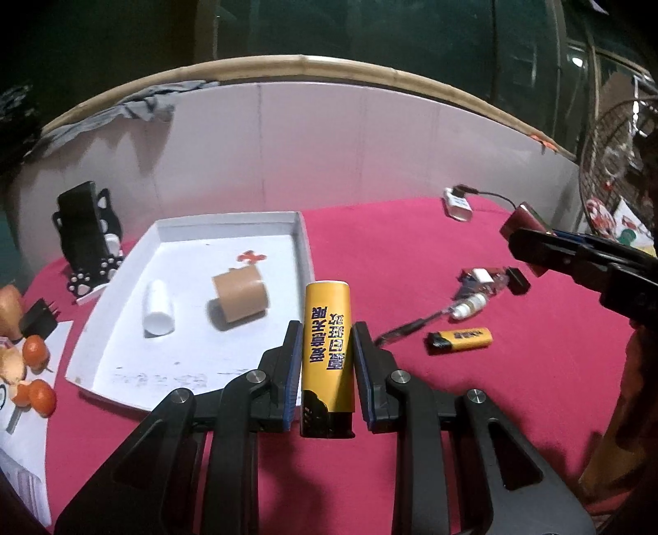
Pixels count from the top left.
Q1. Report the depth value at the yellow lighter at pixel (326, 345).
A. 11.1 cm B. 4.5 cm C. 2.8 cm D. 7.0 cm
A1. A

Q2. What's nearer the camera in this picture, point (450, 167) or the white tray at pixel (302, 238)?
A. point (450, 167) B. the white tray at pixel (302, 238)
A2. B

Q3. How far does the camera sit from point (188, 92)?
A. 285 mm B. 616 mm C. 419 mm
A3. A

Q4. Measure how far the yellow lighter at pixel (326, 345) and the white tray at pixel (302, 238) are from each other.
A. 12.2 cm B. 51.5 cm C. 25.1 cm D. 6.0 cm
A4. C

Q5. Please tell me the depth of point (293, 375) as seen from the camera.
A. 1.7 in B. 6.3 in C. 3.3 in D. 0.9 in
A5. C

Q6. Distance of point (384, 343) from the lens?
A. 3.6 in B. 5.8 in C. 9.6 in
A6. C

